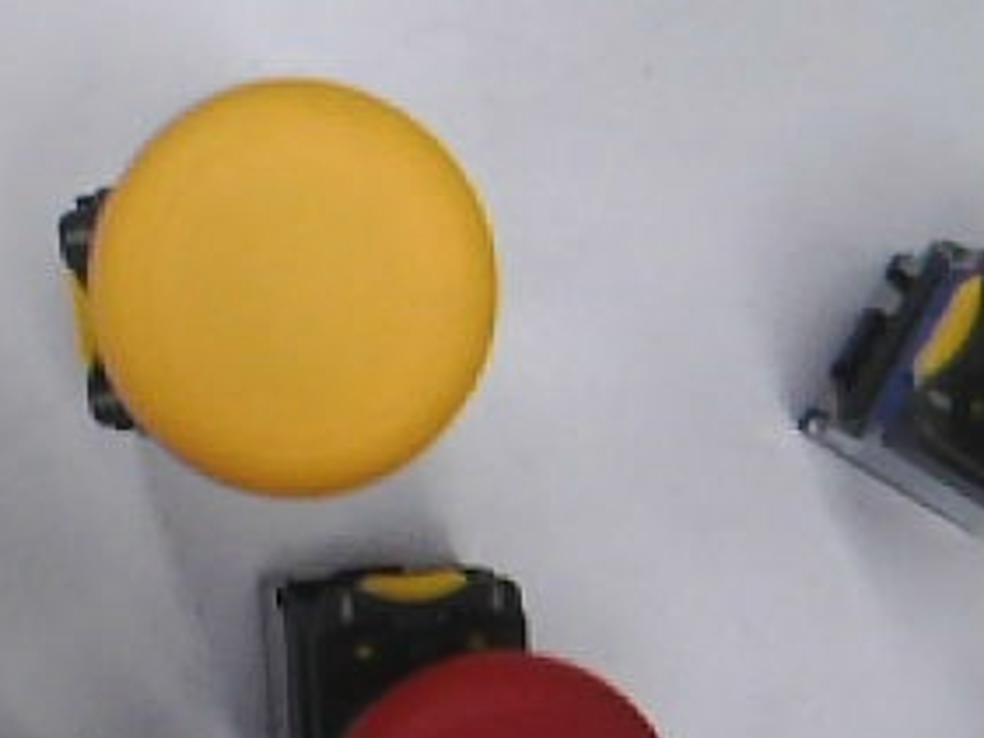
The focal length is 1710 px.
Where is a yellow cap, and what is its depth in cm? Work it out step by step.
Location: (295, 246)
Edge pixels: (149, 144), (439, 433)
Apparent size = √((439 − 149)² + (433 − 144)²) = 409 px
Physical size ≈ 3.8 cm
Distance from the camera = focal length × physical size / apparent size = 1710 × 3.8 / 409 = 15.9 cm
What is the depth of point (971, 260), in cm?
22.4
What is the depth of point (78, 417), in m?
0.231
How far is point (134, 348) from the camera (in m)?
0.159
